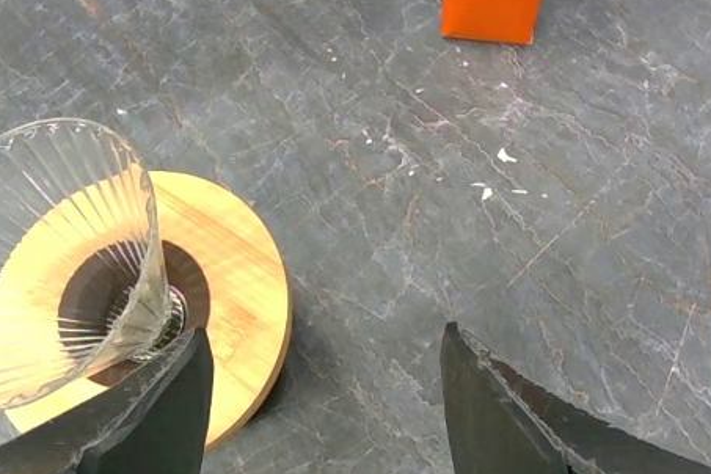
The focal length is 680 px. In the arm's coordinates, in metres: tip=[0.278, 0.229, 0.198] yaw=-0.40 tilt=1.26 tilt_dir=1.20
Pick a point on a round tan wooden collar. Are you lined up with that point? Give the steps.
Round tan wooden collar: pixel (222, 256)
Spot straight below the gripper: (362, 447)
Gap right in the image ≈ -0.050 m
Gap up in the image ≈ 0.061 m
Image right, in the arm's axes = (cos(yaw), sin(yaw)) = (cos(-0.40), sin(-0.40)) = (0.921, -0.389)
Image up, in the arm's axes = (-sin(yaw), cos(yaw)) = (0.389, 0.921)
Move = gap right * image right + gap up * image up = -0.050 * (0.921, -0.389) + 0.061 * (0.389, 0.921) = (-0.022, 0.076) m
Goal = tip + move = (0.278, 0.229) + (-0.022, 0.076) = (0.256, 0.305) m
Length of the move = sqrt((-0.022)^2 + 0.076^2) = 0.079 m
Lined up (within 0.02 m)? 0.079 >= 0.02, so no
